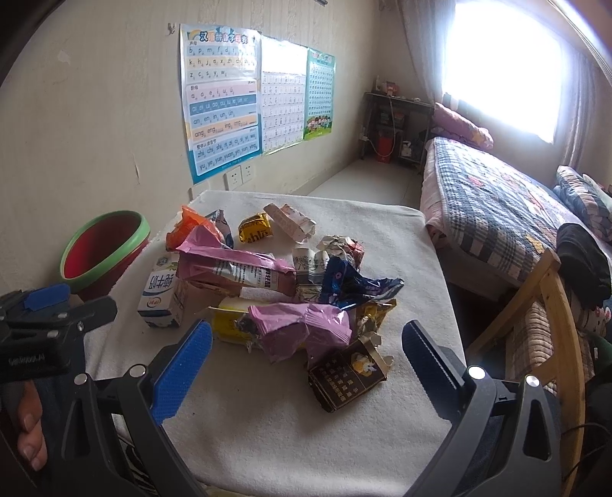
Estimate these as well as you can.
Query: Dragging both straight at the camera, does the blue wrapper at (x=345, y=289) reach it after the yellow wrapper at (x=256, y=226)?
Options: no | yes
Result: no
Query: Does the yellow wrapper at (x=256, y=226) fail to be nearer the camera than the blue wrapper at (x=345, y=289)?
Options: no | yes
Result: yes
